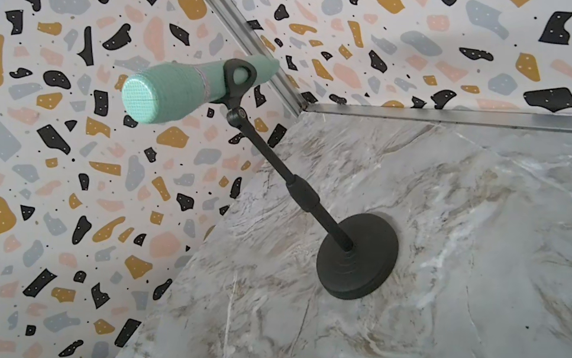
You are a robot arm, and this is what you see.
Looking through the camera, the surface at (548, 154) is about 449 mm away.
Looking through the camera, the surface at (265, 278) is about 616 mm away.
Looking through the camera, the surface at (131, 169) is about 772 mm away.
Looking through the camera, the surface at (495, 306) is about 386 mm away.
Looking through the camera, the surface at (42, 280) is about 718 mm away.
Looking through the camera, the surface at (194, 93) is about 334 mm away.
